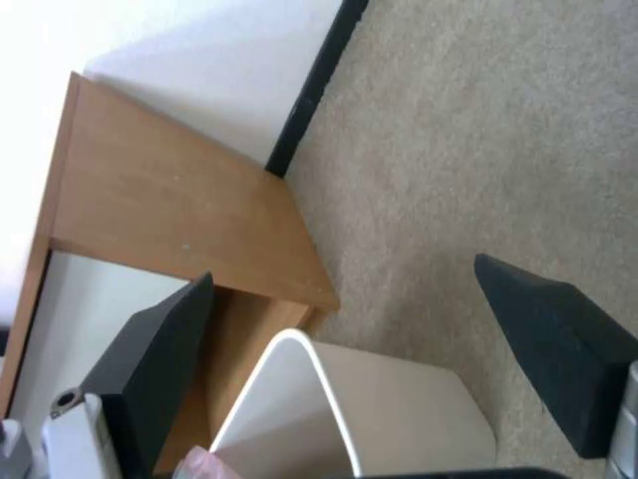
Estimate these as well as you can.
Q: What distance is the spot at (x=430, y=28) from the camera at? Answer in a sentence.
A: In camera coordinates, the spot at (x=430, y=28) has a depth of 54.6 centimeters.
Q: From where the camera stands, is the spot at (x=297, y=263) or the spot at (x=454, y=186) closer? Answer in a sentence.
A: Out of the spot at (x=297, y=263) and the spot at (x=454, y=186), closest to the camera is the spot at (x=454, y=186).
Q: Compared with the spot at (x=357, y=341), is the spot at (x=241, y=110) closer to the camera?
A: no
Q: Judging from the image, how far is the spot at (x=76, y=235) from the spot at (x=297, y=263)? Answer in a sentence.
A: Going straight from the spot at (x=76, y=235) to the spot at (x=297, y=263) covers 33.4 centimeters.
